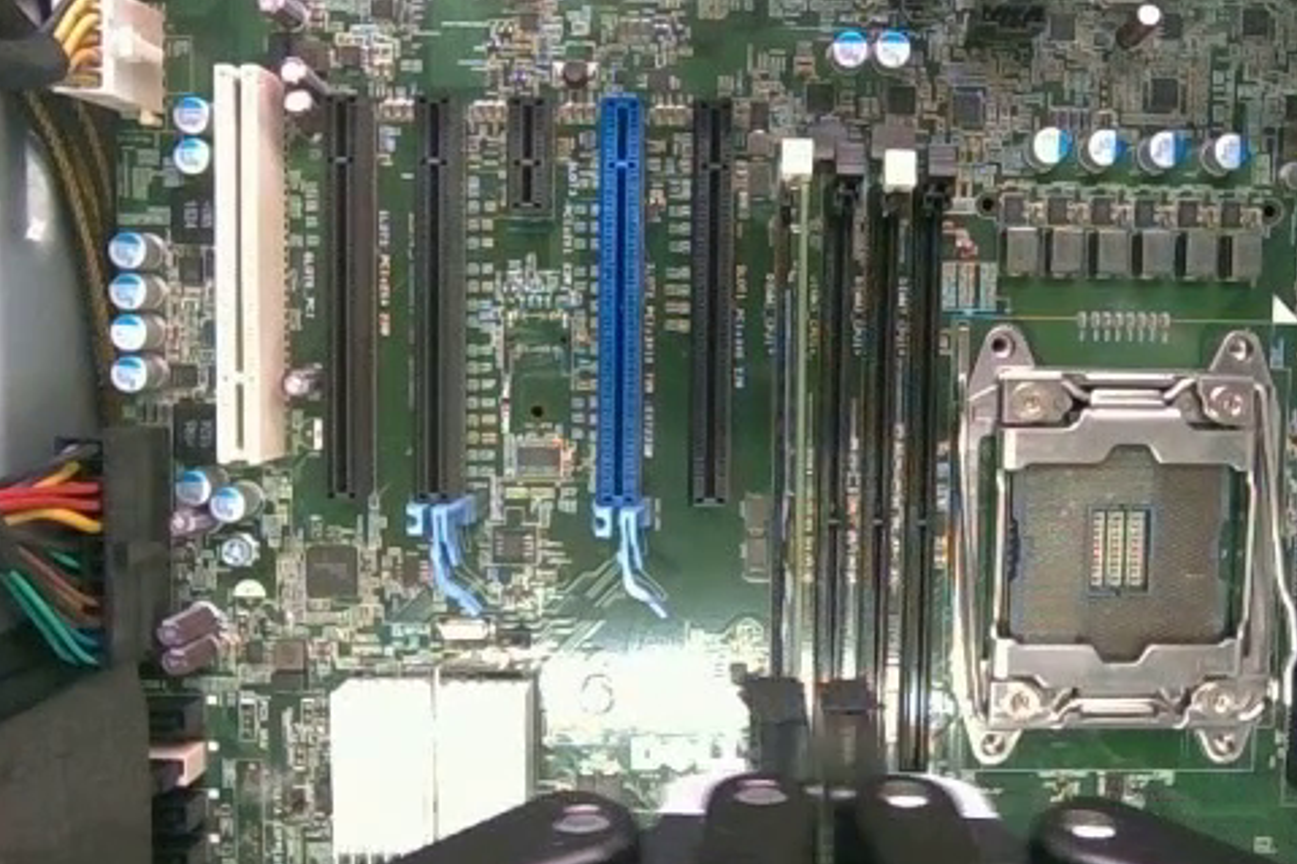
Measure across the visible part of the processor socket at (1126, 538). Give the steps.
Physical size ≈ 8.3 cm
Opposite edges: (1126, 372), (1126, 727)
Size in pixels = 727 - 372 = 355 px
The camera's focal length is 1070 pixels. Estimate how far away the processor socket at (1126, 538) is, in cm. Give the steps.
Depth = focal length · physical size / size in pixels = 1070 · 8.3 / 355 = 25.0 cm
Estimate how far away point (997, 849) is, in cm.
9.8
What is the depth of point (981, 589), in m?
0.248
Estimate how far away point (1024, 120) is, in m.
0.244
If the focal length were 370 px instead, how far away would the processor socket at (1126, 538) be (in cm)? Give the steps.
Depth = focal length · physical size / size in pixels = 370 · 8.3 / 355 = 8.7 cm
